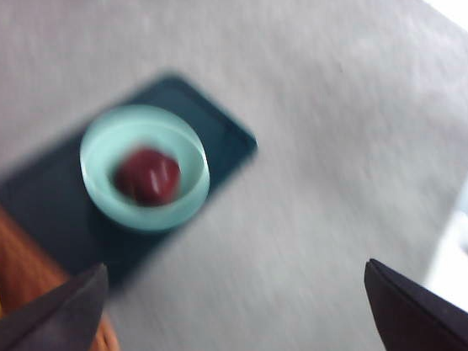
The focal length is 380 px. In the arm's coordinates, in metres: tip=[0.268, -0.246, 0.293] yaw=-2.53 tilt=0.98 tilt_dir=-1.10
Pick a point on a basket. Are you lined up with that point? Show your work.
Basket: at (24, 273)
Spot straight below the gripper: below the image
Error right in the image ≈ -0.133 m
Error up in the image ≈ 0.069 m
Image right, in the arm's axes = (cos(yaw), sin(yaw)) = (cos(-2.53), sin(-2.53)) = (-0.819, -0.574)
Image up, in the arm's axes = (-sin(yaw), cos(yaw)) = (0.574, -0.819)
Move = error right × image right + error up × image up = -0.133 × (-0.819, -0.574) + 0.069 × (0.574, -0.819) = (0.149, 0.020) m
Goal = tip + move = (0.268, -0.246) + (0.149, 0.020) = (0.417, -0.226) m
Distance to move = √(0.149² + 0.020²) = 0.150 m
Lined up (within 0.02 m)? 0.150 ≥ 0.02, so no
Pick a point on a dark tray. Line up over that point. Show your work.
Dark tray: at (45, 197)
Spot straight below the gripper: below the image
Error right in the image ≈ -0.151 m
Error up in the image ≈ 0.164 m
Image right, in the arm's axes = (cos(yaw), sin(yaw)) = (cos(-2.53), sin(-2.53)) = (-0.819, -0.574)
Image up, in the arm's axes = (-sin(yaw), cos(yaw)) = (0.574, -0.819)
Move = error right × image right + error up × image up = -0.151 × (-0.819, -0.574) + 0.164 × (0.574, -0.819) = (0.218, -0.048) m
Goal = tip + move = (0.268, -0.246) + (0.218, -0.048) = (0.486, -0.294) m
Distance to move = √(0.218² + (-0.048)²) = 0.223 m
Lined up before the move (within 0.02 m)? 0.223 ≥ 0.02, so no
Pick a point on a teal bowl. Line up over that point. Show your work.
Teal bowl: at (125, 129)
Spot straight below the gripper: below the image
Error right in the image ≈ -0.083 m
Error up in the image ≈ 0.237 m
Image right, in the arm's axes = (cos(yaw), sin(yaw)) = (cos(-2.53), sin(-2.53)) = (-0.819, -0.574)
Image up, in the arm's axes = (-sin(yaw), cos(yaw)) = (0.574, -0.819)
Move = error right × image right + error up × image up = -0.083 × (-0.819, -0.574) + 0.237 × (0.574, -0.819) = (0.204, -0.146) m
Goal = tip + move = (0.268, -0.246) + (0.204, -0.146) = (0.472, -0.392) m
Distance to move = √(0.204² + (-0.146)²) = 0.251 m
Lined up before the move (within 0.02 m)? 0.251 ≥ 0.02, so no
